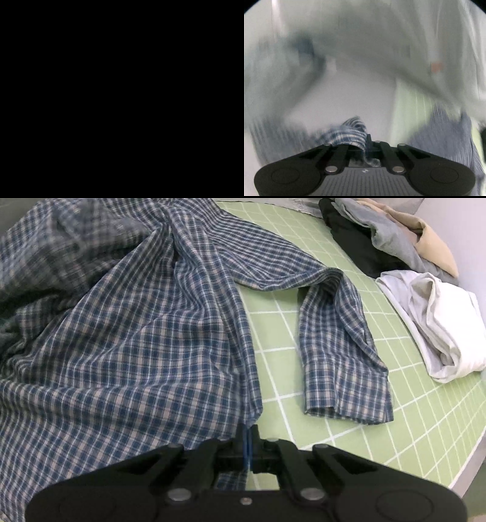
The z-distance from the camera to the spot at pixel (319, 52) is 14 in.
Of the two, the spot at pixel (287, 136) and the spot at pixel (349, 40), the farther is the spot at pixel (349, 40).
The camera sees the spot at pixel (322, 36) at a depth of 12 in.
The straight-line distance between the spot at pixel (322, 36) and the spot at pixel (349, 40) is 4 in.
